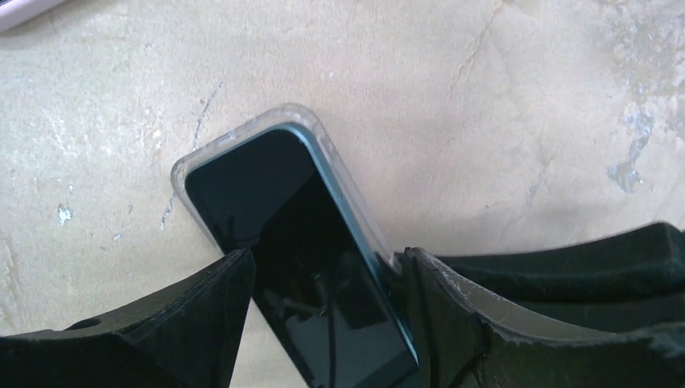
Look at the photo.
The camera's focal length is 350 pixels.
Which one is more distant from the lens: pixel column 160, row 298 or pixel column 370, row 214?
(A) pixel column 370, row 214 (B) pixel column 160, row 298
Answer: (A)
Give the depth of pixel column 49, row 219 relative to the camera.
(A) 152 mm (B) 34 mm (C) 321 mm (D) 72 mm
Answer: (A)
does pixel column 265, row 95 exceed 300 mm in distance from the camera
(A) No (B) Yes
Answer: (A)
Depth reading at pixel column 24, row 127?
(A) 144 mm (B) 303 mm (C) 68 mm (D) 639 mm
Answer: (A)
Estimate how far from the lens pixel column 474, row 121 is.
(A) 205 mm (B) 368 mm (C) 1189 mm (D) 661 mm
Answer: (A)
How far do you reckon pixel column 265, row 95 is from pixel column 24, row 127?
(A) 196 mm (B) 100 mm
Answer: (B)
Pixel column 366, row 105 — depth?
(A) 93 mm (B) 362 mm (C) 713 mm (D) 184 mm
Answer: (D)
